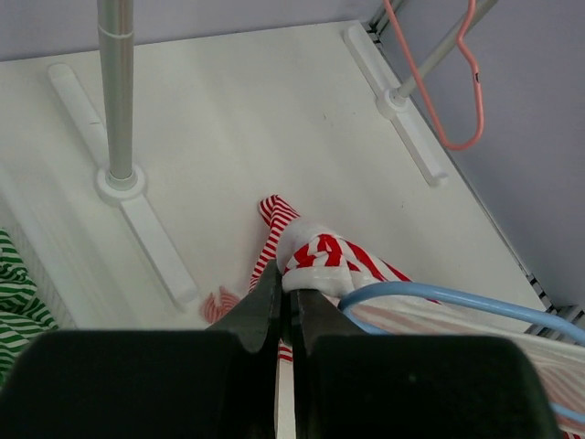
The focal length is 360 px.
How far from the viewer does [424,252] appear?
60.5cm

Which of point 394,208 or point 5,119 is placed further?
point 394,208

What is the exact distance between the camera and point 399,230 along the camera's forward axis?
603 millimetres

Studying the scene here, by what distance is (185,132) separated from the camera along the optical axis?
0.525m

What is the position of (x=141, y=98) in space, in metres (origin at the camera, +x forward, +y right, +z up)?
(0.519, -0.224, 0.183)

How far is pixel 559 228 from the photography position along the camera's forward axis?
2.195 feet

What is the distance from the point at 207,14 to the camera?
566mm

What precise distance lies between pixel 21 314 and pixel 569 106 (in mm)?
823

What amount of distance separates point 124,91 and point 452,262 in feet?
1.831

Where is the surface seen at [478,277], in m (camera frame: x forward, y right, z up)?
(0.631, 0.329, -0.098)

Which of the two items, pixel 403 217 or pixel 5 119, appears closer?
pixel 5 119

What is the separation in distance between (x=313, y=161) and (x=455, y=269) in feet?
1.019

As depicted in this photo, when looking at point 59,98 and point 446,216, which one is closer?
point 59,98

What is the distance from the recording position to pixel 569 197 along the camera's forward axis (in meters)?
0.637

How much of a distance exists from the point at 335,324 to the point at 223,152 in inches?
19.12

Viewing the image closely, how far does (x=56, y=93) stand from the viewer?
47.4 cm

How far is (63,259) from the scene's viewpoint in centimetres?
40.9

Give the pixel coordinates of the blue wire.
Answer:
(439, 296)
